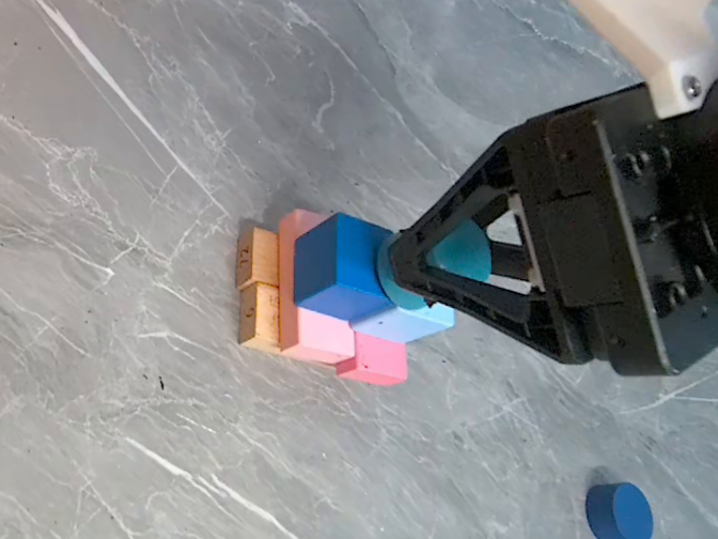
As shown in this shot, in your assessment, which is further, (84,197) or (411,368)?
(411,368)

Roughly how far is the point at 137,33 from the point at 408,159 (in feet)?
0.56

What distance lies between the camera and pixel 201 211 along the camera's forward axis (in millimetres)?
334

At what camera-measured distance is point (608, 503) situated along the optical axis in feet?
1.41

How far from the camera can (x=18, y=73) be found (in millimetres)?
292

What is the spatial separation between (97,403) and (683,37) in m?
0.22

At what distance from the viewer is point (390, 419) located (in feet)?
1.21

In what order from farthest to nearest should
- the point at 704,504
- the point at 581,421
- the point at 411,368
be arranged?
the point at 704,504 → the point at 581,421 → the point at 411,368

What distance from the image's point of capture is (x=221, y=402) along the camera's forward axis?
310 millimetres

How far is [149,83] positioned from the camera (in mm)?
337

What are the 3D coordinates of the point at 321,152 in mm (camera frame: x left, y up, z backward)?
(23, 58, -396)

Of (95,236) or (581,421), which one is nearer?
(95,236)

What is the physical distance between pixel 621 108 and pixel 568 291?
0.05 meters

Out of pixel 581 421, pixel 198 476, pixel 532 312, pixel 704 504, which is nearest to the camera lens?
pixel 532 312

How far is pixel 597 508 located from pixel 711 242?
0.25 meters

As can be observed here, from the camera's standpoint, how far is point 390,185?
0.42m

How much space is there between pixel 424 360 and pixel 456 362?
0.02 m

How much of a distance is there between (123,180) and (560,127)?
0.592 feet

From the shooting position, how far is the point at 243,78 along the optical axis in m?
0.38

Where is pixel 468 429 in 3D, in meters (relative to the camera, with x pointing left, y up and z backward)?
(-0.049, -0.076, -0.401)

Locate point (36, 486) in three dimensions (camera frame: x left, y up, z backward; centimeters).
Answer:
(11.8, -7.6, -24.7)

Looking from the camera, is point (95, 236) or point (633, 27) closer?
point (633, 27)

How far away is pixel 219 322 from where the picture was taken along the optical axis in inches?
12.70
